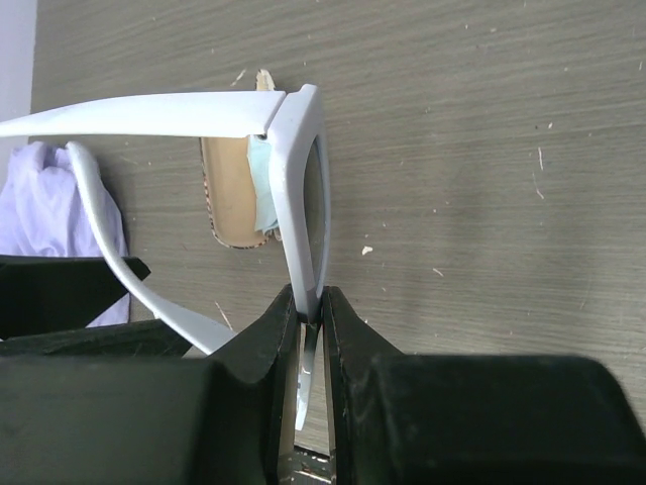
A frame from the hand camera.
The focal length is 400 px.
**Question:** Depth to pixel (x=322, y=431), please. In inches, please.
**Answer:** It's 14 in away.

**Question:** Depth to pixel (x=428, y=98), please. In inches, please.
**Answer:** It's 13 in away.

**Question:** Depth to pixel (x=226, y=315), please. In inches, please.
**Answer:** It's 17 in away.

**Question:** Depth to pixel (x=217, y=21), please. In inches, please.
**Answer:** It's 18 in away.

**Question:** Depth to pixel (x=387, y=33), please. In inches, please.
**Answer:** It's 14 in away.

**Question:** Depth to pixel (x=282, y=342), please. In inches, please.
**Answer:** It's 4 in away.

